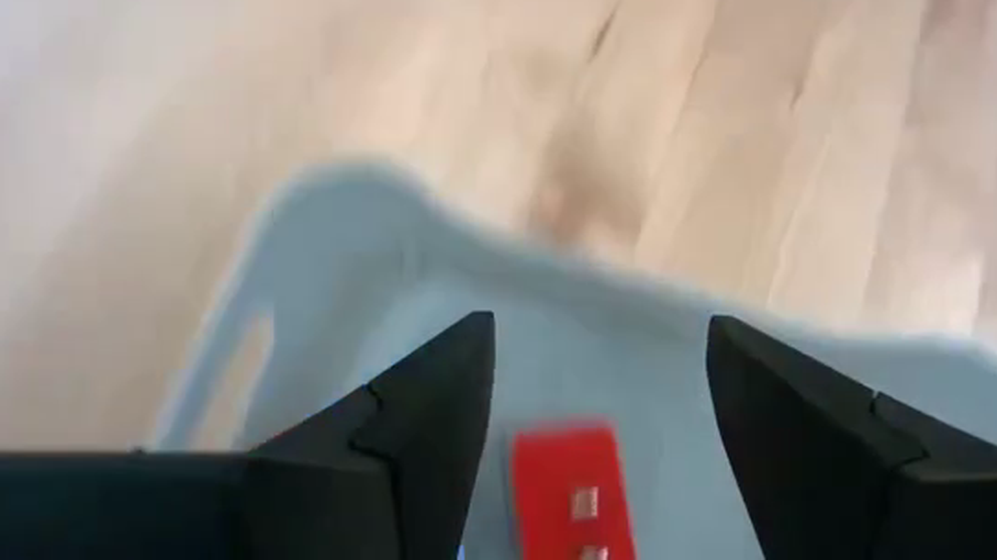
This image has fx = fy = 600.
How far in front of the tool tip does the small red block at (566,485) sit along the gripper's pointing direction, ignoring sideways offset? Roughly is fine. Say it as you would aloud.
twenty-five millimetres

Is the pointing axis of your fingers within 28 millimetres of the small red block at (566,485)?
no

